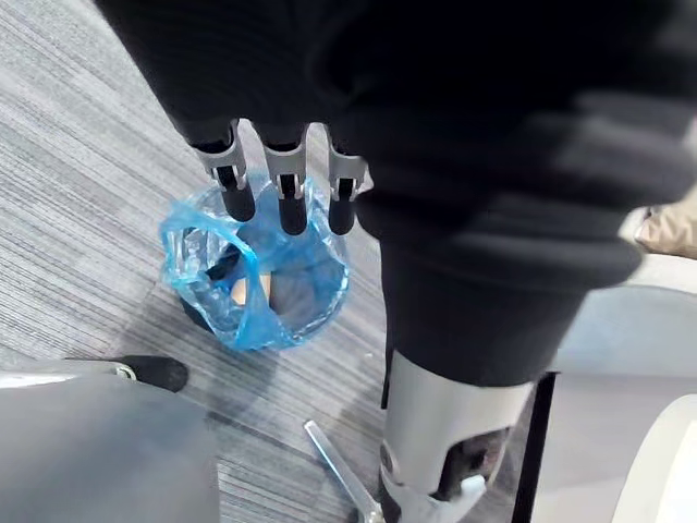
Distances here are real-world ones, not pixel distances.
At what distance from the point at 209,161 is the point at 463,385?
5.01 inches

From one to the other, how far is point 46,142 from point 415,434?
0.771 metres

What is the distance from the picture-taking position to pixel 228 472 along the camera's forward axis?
608 millimetres

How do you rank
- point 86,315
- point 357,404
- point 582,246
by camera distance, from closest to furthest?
point 582,246 → point 86,315 → point 357,404

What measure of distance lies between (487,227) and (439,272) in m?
0.012

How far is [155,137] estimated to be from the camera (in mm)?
653

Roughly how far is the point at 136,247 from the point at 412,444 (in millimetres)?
668

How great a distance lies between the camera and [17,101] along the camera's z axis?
0.548m

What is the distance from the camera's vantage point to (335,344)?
2.549ft

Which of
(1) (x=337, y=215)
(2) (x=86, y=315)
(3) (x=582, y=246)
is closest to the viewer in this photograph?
(3) (x=582, y=246)

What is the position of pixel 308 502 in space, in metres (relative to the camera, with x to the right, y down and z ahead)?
(-0.098, 0.473, 0.678)

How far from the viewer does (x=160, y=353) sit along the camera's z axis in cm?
59.3

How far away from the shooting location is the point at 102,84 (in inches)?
24.47

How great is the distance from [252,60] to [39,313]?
0.667 metres

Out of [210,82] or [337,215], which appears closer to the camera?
[210,82]

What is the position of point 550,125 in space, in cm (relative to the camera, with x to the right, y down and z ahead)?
(2.8, -2.1, 4.8)

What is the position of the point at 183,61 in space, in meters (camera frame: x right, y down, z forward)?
(-0.038, -0.046, 0.072)

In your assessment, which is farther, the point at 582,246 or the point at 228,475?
the point at 228,475

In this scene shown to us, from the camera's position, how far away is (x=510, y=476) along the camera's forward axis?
2.858 ft

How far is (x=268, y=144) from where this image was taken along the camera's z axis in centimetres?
14.2

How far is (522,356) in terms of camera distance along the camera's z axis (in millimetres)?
67
